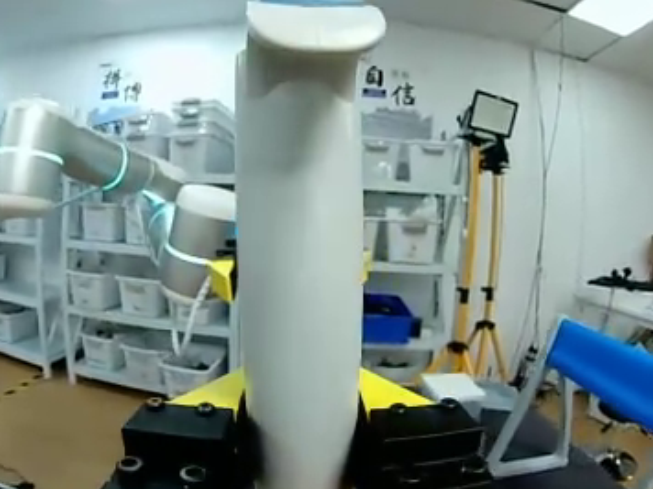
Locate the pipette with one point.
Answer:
(301, 299)

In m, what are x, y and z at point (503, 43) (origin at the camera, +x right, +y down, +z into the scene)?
(1.392, -1.533, 2.474)

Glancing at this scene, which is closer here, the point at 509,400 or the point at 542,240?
the point at 509,400

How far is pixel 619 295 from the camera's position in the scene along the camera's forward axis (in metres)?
1.864

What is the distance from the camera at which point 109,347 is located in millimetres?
2085

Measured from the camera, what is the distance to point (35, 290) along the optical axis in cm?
227.8

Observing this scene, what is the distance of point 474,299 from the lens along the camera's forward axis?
8.157ft

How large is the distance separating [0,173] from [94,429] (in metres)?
1.786

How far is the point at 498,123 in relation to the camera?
1.769 meters

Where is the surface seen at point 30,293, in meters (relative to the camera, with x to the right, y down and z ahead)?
(-2.083, 0.377, 2.139)

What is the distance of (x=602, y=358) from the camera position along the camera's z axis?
1.187 ft

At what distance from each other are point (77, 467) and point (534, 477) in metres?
1.764

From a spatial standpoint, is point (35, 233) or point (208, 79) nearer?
point (35, 233)

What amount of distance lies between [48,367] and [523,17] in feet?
13.339

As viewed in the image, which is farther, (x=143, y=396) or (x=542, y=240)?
(x=542, y=240)

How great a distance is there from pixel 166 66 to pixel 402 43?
5.737 ft

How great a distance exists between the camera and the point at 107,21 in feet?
7.402

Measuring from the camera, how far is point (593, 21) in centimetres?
186.2
